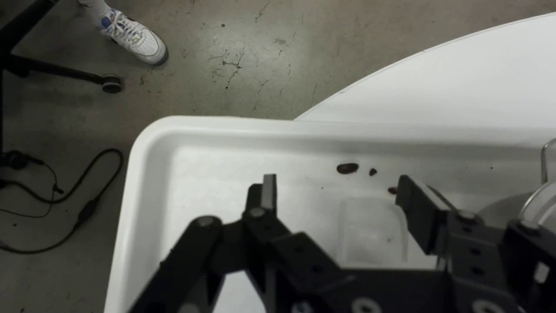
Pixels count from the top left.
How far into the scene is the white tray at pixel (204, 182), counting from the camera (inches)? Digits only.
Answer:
9.2
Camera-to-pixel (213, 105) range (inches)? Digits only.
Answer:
42.9
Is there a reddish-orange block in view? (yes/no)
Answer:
no
